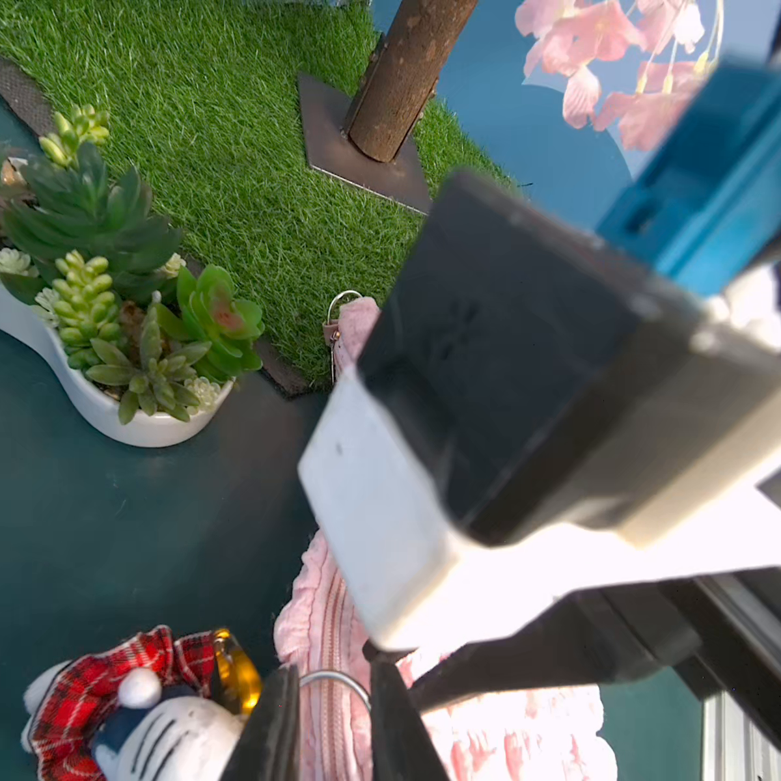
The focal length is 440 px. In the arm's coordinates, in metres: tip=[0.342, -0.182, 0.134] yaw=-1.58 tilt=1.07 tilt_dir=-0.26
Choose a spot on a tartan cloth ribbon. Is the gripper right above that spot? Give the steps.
Tartan cloth ribbon: pixel (81, 698)
Spot straight below the gripper: (246, 681)
Error right in the picture ≈ -0.052 m
Error up in the picture ≈ -0.005 m
Picture right, in the arm's axes = (cos(yaw), sin(yaw)) = (cos(-1.58), sin(-1.58)) = (-0.009, -1.000)
Picture up, in the arm's axes = (-sin(yaw), cos(yaw)) = (1.000, -0.009)
Move = error right × picture right + error up × picture up = -0.052 × (-0.009, -1.000) + (-0.005) × (1.000, -0.009) = (-0.005, 0.052) m
Goal = tip + move = (0.342, -0.182) + (-0.005, 0.052) = (0.337, -0.130) m
Length of the move = √((-0.005)² + 0.052²) = 0.052 m
Lined up (within 0.02 m)? 0.052 ≥ 0.02, so no
